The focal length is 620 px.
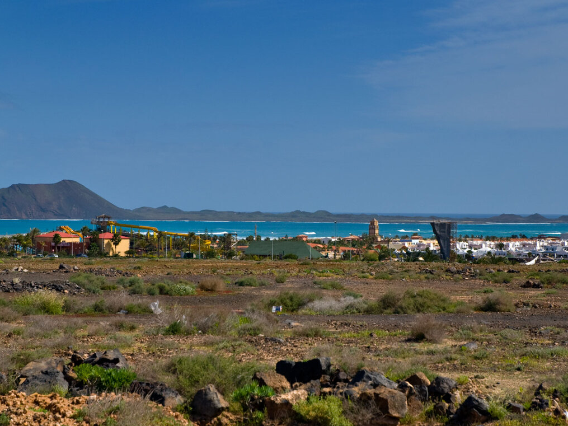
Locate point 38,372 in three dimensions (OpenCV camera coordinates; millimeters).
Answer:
(-3821, 2498, 10022)

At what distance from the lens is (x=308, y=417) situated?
8.80 m

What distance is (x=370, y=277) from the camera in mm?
43092

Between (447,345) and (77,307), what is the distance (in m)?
13.7

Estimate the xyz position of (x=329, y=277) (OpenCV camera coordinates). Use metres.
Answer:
(3.19, 4.51, 43.10)

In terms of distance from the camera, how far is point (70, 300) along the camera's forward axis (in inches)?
921

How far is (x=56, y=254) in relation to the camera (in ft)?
260

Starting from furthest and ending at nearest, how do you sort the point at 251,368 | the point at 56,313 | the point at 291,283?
the point at 291,283, the point at 56,313, the point at 251,368

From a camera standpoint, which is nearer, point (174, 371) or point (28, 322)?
point (174, 371)

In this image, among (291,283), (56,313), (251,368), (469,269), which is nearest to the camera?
(251,368)

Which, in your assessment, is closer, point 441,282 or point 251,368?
point 251,368

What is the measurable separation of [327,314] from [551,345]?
8.93 metres

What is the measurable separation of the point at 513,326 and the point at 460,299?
8963 millimetres

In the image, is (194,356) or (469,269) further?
(469,269)

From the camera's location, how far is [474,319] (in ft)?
67.7

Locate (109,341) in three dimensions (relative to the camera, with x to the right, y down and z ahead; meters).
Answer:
(-4.14, 3.08, 15.21)

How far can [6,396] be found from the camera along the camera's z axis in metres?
8.60

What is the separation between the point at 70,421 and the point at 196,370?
2.62 metres

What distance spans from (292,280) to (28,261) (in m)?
33.4

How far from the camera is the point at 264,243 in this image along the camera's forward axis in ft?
260

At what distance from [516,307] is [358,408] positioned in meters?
18.4

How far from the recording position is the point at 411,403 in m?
9.43

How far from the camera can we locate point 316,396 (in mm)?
9358
